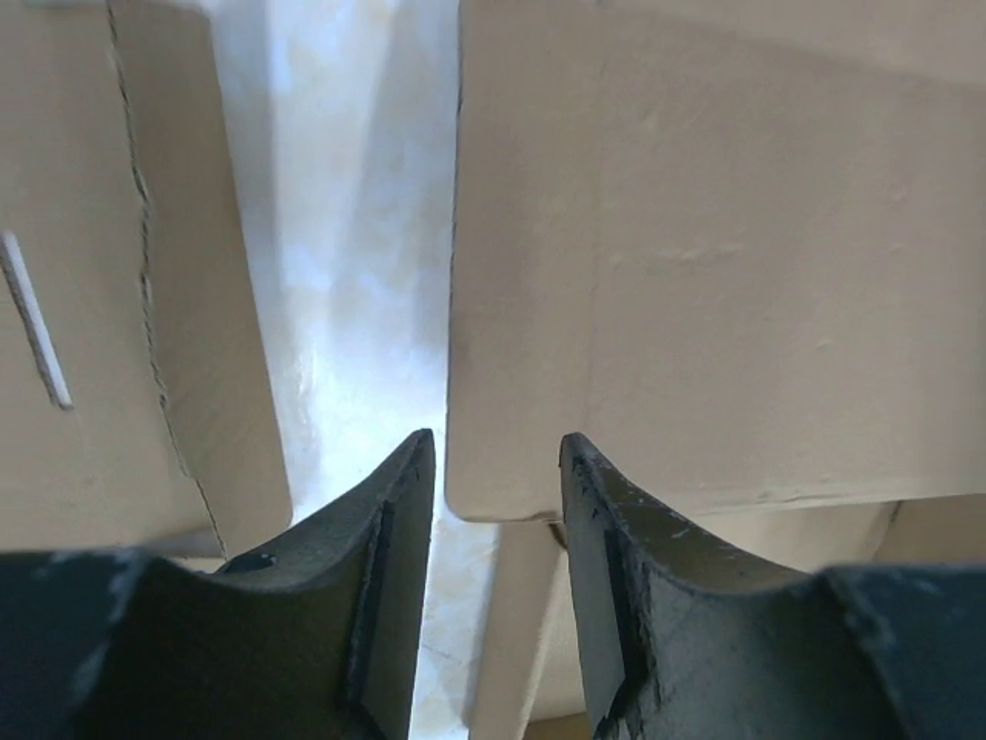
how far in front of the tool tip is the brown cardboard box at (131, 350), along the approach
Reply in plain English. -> That'd be 52 mm.
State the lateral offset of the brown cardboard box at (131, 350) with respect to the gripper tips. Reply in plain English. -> Roughly 126 mm to the left for the brown cardboard box at (131, 350).
